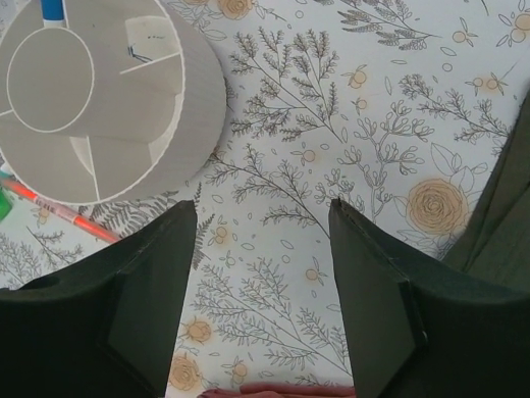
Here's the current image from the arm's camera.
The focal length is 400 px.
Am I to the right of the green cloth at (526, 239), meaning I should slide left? no
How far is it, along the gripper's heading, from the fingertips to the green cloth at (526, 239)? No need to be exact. 4 cm or so.
